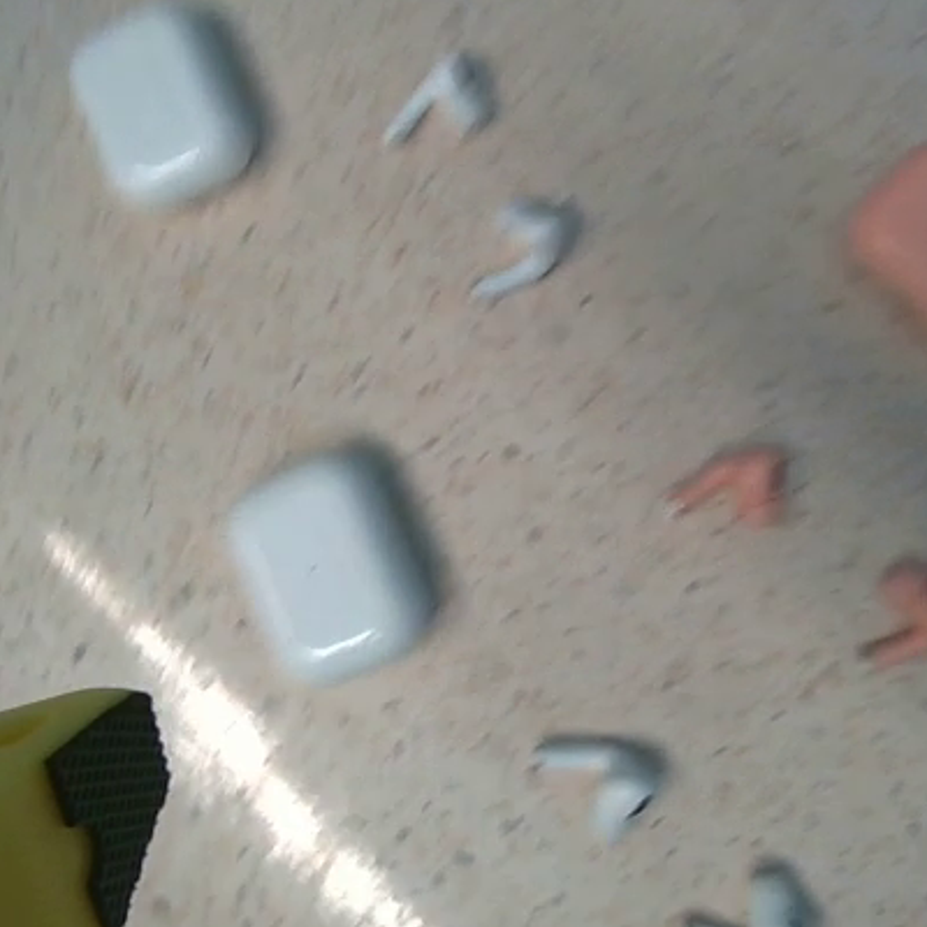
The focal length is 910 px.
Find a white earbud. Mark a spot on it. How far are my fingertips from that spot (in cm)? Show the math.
Where the fingertips would meet: pixel (568, 733), depth ≈ 9.3 cm
White earbud: pixel (631, 768), depth ≈ 23.6 cm
Forward = object depth - fingertip depth = 23.6 - 9.3 = 14.3 cm
Right of the fingertips ≈ 1.9 cm
Down from the fingertips ≈ 6.2 cm
Total distance = √(forward² + right² + down²) = √(14.3² + 1.9² + 6.2²) = 15.7 cm
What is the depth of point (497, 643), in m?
0.251
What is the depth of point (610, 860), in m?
0.241
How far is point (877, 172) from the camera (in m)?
0.262
